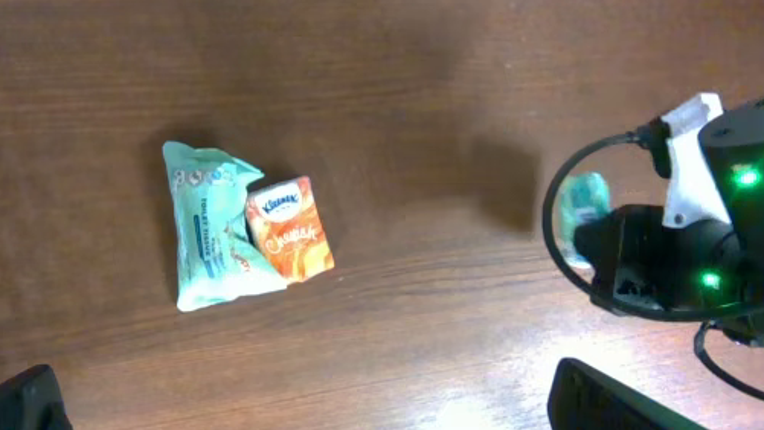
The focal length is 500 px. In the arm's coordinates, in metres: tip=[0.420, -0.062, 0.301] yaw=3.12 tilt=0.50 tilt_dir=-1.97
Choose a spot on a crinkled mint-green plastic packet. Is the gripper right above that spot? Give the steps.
Crinkled mint-green plastic packet: at (224, 269)
Where the gripper would land: (234, 262)
Gap right in the image ~ -0.006 m
Gap up in the image ~ -0.004 m
Image right, in the arm's axes = (cos(yaw), sin(yaw)) = (cos(3.12), sin(3.12)) = (-1.000, 0.022)
Image up, in the arm's axes = (-sin(yaw), cos(yaw)) = (-0.022, -1.000)
Move = gap right * image right + gap up * image up = -0.006 * (-1.000, 0.022) + (-0.004) * (-0.022, -1.000) = (0.006, 0.004) m
Target = tip + move = (0.420, -0.062) + (0.006, 0.004) = (0.426, -0.058) m
Length of the move = sqrt(0.006**2 + 0.004**2) = 0.007 m
Lined up (within 0.02 m)? 0.007 < 0.02, so yes
